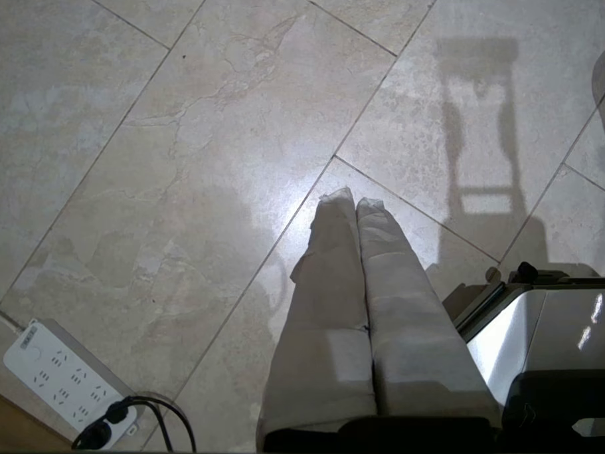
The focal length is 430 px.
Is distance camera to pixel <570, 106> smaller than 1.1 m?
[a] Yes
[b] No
a
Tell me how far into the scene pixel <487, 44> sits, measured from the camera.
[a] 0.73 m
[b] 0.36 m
a
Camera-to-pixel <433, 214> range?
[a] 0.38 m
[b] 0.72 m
b
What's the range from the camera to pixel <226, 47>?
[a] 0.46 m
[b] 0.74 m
b
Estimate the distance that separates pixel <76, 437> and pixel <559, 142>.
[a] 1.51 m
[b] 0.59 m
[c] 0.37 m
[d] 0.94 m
d
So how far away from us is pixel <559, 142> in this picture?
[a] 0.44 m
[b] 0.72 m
b
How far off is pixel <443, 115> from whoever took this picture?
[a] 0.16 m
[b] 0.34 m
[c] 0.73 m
c
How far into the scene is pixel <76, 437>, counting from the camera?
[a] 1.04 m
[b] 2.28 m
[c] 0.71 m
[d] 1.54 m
c
